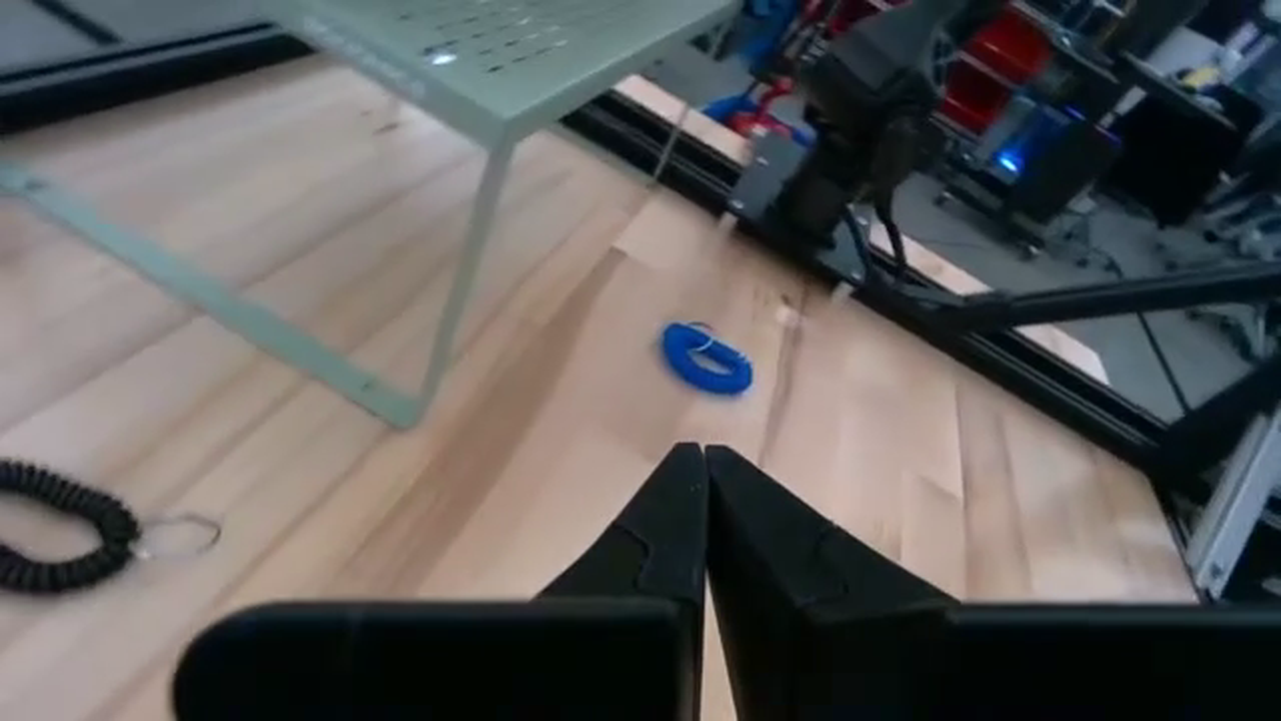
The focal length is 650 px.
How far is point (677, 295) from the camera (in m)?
0.429
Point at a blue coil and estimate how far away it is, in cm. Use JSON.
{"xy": [705, 361], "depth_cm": 38.7}
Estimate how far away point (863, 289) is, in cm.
52.1
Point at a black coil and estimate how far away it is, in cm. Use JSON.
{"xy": [59, 531], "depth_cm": 20.1}
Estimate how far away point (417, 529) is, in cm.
25.0
